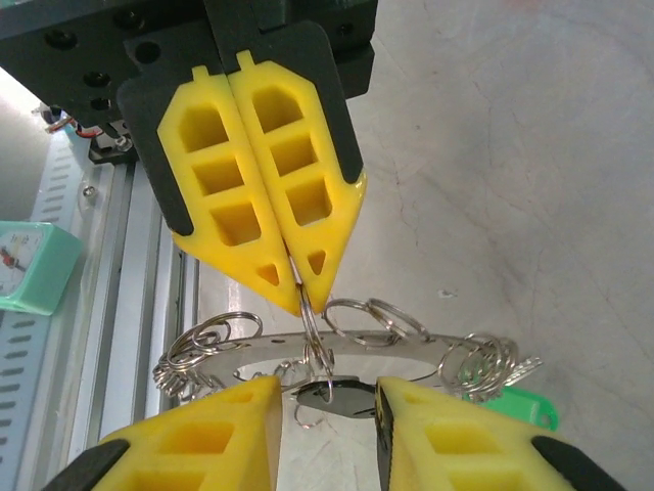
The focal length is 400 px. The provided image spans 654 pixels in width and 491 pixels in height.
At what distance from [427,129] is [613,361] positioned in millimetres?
195

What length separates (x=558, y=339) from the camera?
0.229m

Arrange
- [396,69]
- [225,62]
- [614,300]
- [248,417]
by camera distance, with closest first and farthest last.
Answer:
[248,417], [225,62], [614,300], [396,69]

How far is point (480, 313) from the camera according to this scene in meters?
0.242

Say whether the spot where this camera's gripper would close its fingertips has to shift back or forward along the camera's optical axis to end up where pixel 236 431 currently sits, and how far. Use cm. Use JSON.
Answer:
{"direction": "back", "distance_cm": 2.5}

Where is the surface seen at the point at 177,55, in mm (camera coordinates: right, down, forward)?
(-36, -47, 98)

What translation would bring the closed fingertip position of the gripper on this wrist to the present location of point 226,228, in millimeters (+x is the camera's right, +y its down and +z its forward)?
(-26, -40, 10)

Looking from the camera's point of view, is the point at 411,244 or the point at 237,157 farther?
the point at 411,244

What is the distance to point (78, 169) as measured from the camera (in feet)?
1.140

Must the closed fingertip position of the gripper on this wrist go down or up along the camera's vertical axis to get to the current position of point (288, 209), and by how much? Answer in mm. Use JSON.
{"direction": "up", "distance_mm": 44}

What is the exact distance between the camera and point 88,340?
275mm

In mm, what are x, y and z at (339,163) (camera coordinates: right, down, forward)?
(4, -21, 99)

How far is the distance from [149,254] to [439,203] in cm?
21.5

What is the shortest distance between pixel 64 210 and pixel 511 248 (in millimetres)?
343

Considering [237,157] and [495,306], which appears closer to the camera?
[237,157]

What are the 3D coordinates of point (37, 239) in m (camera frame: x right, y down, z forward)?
(-0.199, -0.005, 0.278)

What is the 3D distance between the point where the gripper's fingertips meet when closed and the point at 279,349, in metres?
0.037

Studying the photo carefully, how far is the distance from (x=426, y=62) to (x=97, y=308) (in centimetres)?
32.5

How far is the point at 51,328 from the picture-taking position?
28.3 centimetres

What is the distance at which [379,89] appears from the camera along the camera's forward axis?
0.335 m

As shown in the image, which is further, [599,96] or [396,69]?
[396,69]

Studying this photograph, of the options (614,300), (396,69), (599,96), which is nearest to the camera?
(614,300)

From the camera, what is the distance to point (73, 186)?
13.36 inches

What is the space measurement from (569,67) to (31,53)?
1.172ft

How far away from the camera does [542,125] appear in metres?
0.295

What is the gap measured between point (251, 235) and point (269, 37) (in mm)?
49

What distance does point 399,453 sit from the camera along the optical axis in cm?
6.8
